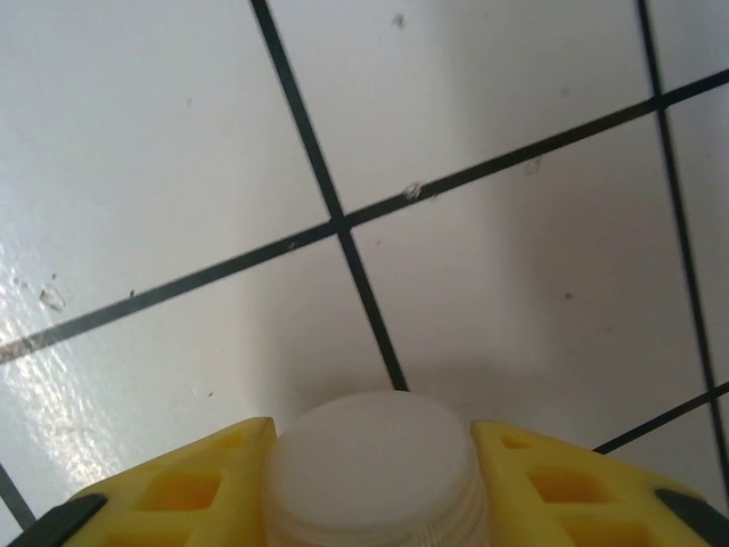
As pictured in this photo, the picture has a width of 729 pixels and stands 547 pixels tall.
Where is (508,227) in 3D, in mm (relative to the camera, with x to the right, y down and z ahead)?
(40, -14, 126)

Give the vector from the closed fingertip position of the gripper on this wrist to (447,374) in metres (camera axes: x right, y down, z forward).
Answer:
(0.022, -0.007, 0.037)

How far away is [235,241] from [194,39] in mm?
47

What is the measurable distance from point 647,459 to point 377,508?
0.433 feet

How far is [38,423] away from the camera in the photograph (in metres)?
0.11

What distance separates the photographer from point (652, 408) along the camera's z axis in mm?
148

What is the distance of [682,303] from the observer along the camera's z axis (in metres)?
0.14

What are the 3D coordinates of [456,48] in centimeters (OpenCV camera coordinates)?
(2.4, -5.9, 11.4)

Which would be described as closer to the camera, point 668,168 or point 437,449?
point 437,449

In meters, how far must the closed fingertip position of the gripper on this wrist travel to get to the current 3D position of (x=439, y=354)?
0.04

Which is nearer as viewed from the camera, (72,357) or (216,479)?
(216,479)

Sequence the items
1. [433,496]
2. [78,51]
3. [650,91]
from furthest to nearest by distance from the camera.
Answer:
1. [650,91]
2. [78,51]
3. [433,496]

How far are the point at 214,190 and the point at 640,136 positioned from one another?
120 mm

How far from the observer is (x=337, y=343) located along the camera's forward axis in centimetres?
12.1

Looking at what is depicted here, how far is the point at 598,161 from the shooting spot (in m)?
0.13

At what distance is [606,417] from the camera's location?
14.5cm

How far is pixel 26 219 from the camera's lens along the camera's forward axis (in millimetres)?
100

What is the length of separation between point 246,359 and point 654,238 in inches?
4.95

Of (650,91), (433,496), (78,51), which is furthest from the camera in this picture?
(650,91)

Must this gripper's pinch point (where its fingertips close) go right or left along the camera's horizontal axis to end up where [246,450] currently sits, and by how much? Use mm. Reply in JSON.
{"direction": "left", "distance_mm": 22}

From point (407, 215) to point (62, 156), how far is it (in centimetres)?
8.2

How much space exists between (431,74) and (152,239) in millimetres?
80

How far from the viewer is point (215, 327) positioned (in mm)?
113

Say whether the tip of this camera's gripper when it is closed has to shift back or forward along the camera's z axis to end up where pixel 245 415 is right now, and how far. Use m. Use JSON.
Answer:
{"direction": "forward", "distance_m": 0.026}

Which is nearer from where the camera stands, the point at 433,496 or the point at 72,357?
the point at 433,496

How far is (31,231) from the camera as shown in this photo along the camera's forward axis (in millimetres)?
101

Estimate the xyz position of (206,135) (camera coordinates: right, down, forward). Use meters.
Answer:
(-0.037, -0.034, 0.105)
